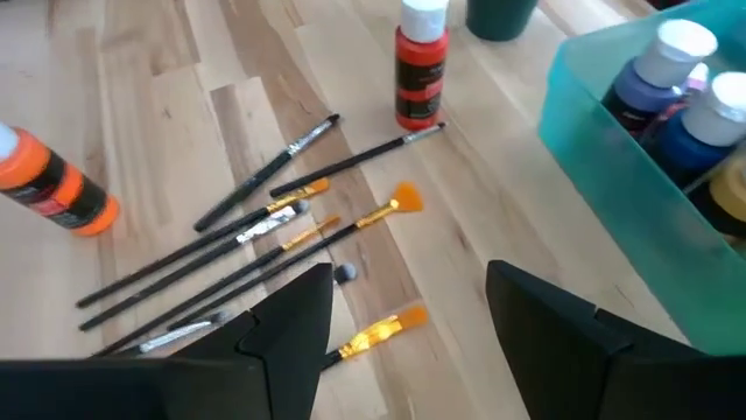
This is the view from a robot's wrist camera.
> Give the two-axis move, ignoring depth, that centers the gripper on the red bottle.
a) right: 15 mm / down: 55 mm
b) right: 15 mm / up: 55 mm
b
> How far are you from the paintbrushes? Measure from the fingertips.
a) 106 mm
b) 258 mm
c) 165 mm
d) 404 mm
c
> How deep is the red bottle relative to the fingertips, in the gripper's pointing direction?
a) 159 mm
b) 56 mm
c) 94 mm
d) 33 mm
a
